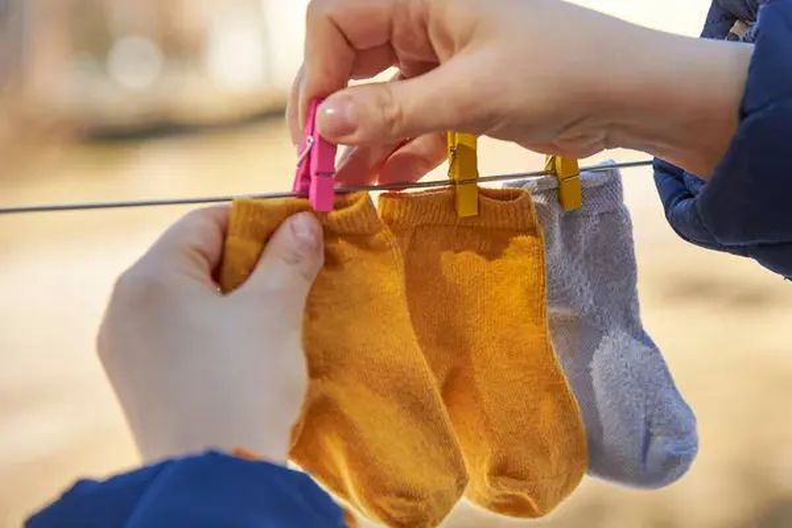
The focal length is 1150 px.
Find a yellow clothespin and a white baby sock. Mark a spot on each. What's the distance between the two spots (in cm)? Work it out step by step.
Yellow clothespin: pixel (463, 172), depth ≈ 41.7 cm
White baby sock: pixel (610, 338), depth ≈ 44.6 cm
Gap across the image ≈ 8.5 cm
Depth gap = 44.6 − 41.7 = 2.9 cm
Straight-line distance = √(gap across the image² + depth gap²) = √(8.5² + 2.9²) = 9.0 cm
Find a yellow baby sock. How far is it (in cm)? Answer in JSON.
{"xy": [493, 345], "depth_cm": 42.8}
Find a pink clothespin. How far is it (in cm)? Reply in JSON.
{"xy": [316, 165], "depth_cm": 38.9}
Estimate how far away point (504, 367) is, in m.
0.428
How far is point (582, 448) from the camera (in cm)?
43.7
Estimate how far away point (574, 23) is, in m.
0.371
